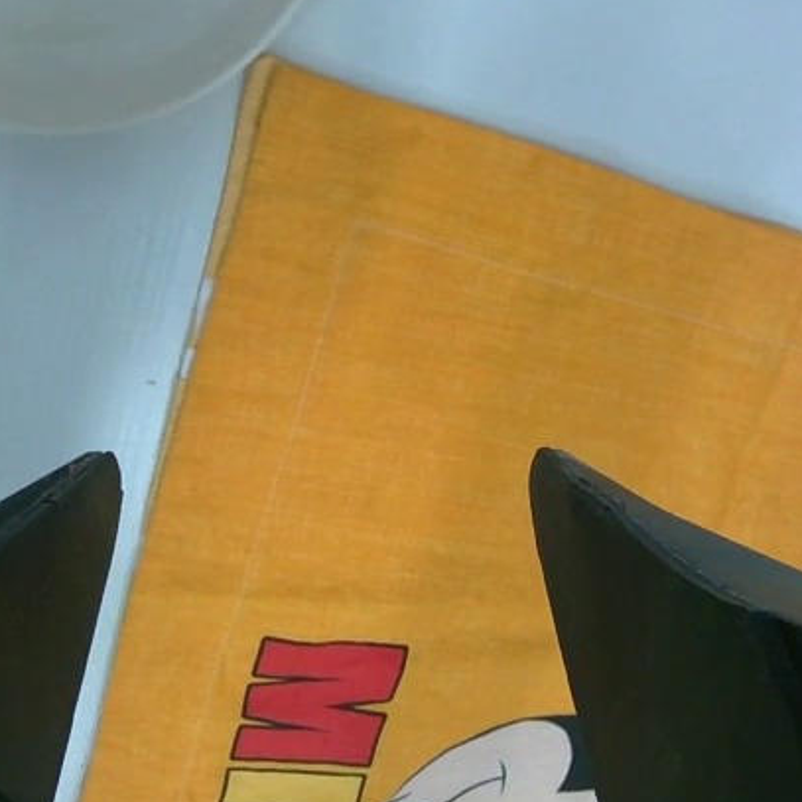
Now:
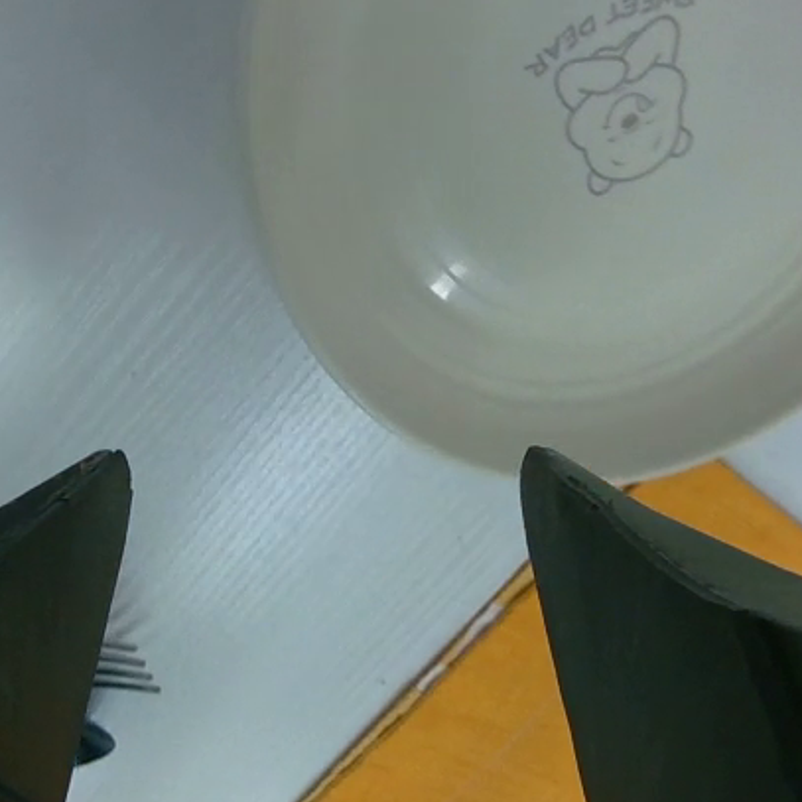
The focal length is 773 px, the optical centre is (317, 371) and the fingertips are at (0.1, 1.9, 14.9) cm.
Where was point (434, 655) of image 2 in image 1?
[182, 343]
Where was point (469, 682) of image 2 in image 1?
[223, 357]
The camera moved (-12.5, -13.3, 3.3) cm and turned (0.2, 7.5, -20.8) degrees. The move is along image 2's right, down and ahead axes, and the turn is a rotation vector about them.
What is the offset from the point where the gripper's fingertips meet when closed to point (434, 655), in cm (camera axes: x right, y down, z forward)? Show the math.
Match in image 1: (182, 343)
Lens distortion: small
Without the rotation = (182, 343) rotated by (-0.2, -7.5, 20.8) degrees = (96, 279)
Parallax in y = 279 - 655 = -376 px
Pixels from centre = 279 - 371 = -92 px
Depth = (focal length × move down - pixels from centre × move ahead) / parallax = (773 × (-13.3) - (-92) × 3.3) / (-376) = (-10280.9 - (-303.6)) / (-376) = -9977.3 / (-376) = 26.5 cm
Right of the camera = (x - centre x) × depth / focal length = (434 - 317) × 26.5 / 773 = 4.0 cm
Down from the camera = (y - centre y) × depth / focal length = (655 - 371) × 26.5 / 773 = 9.7 cm
Offset = (right, down, depth) - fingertips = (4.0, 9.7, 26.5) - (0.1, 1.9, 14.9) = (3.9, 7.8, 11.6) cm
Between the fingers? no
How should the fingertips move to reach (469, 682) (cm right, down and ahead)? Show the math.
Match in image 1: (223, 357)
Lens distortion: small
Without the rotation = (223, 357) rotated by (-0.2, -7.5, 20.8) degrees = (131, 308)
Parallax in y = 308 - 682 = -374 px
Pixels from centre = 308 - 371 = -63 px
Depth = (focal length × move down - pixels from centre × move ahead) / parallax = (773 × (-13.3) - (-63) × 3.3) / (-374) = (-10280.9 - (-207.9)) / (-374) = -10073 / (-374) = 26.9 cm
Right of the camera ≈ 5.4 cm
Down from the camera ≈ 11.0 cm
Offset = (right, down, depth) - fingertips = (5.4, 11.0, 26.9) - (0.1, 1.9, 14.9) = (5.3, 9.1, 12.0) cm
Between the fingers? no
